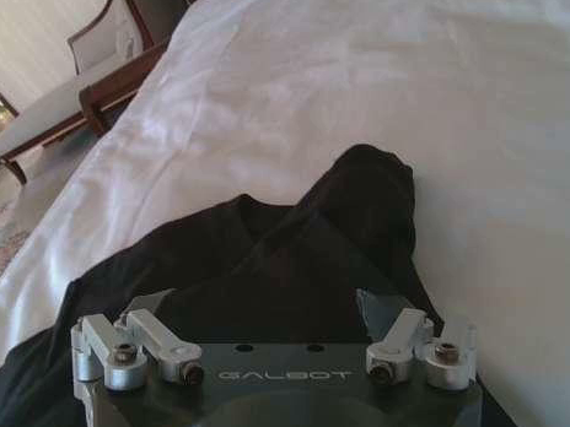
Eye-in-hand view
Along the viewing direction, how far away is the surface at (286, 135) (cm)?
approx. 46.9 centimetres
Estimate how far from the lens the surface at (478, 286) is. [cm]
approx. 26.3 centimetres
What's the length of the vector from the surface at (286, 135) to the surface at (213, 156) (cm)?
approx. 9.1 centimetres
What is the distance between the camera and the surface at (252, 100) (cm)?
approx. 58.2 centimetres
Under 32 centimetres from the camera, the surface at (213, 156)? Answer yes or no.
no
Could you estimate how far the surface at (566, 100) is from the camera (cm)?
approx. 32.7 centimetres
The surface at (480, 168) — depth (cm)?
approx. 31.9 centimetres
